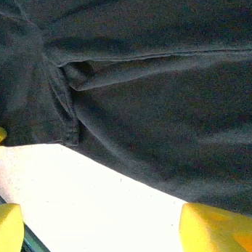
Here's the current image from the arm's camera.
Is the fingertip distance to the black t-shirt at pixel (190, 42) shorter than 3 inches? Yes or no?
No
